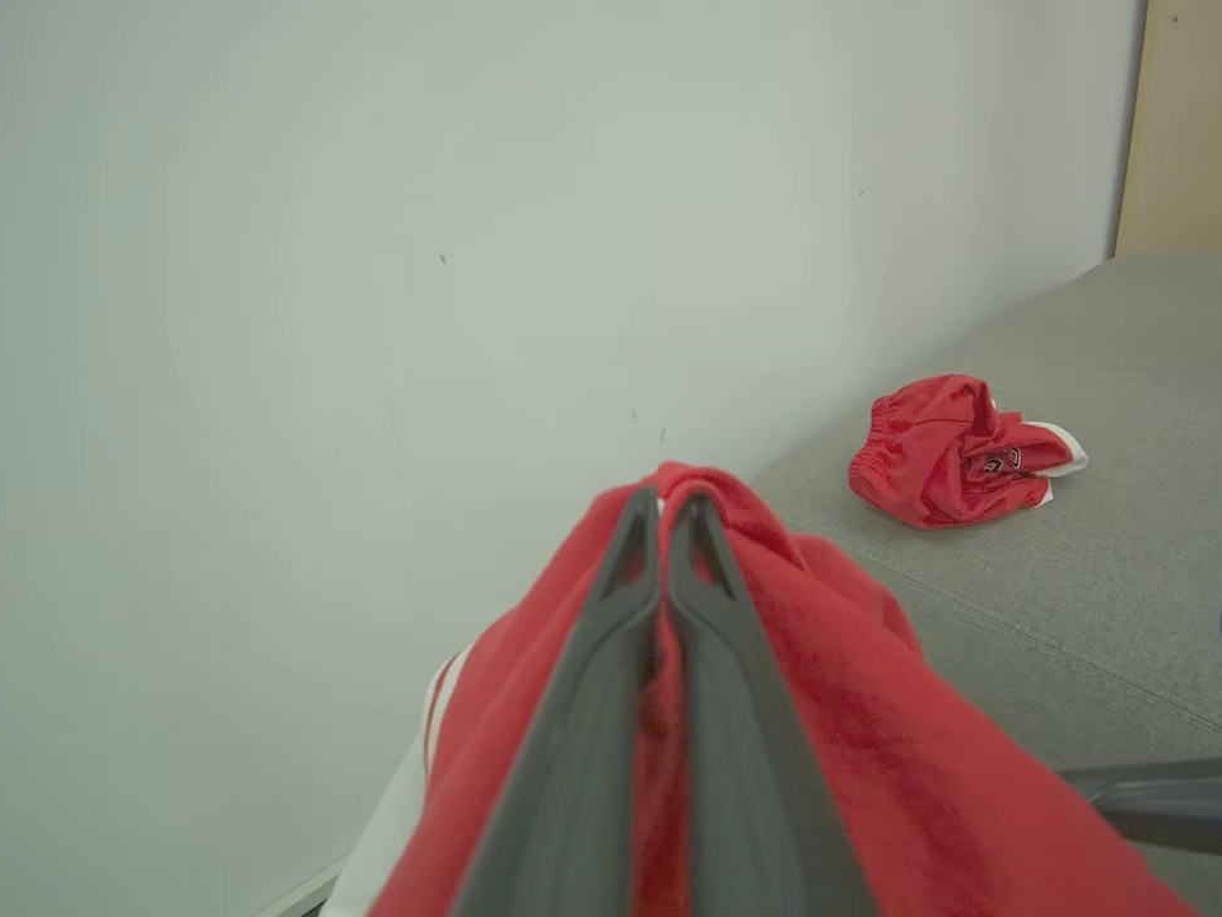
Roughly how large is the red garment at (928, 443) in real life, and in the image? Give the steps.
Physical size ≈ 15.1 cm
Opposite edges: (872, 409), (1032, 506)
Size in pixels = √((1032 − 872)² + (506 − 409)²) = 187 px
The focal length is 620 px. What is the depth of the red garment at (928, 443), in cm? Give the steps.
Distance = focal length × physical size / size in pixels = 620 × 15.1 / 187 = 50.1 cm
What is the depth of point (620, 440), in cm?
69.2
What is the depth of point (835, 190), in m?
0.779
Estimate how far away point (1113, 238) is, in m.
1.287
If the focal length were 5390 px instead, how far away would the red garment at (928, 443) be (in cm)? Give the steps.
Distance = focal length × physical size / size in pixels = 5390 × 15.1 / 187 = 435.2 cm
